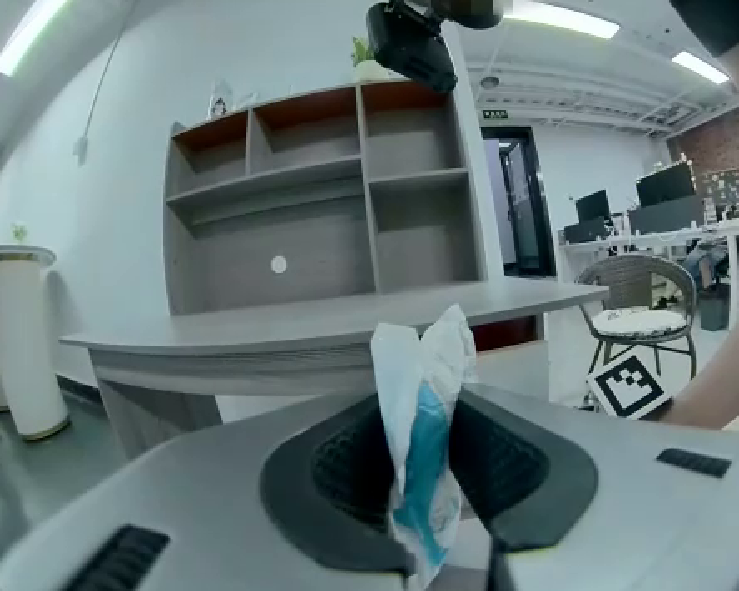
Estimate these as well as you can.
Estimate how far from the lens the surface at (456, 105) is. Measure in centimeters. 51.3
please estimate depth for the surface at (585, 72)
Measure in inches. 60.3
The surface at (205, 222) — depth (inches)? 30.2
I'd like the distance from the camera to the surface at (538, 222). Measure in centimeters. 297.9
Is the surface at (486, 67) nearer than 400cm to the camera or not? yes
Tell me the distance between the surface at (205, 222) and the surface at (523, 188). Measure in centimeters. 394.7
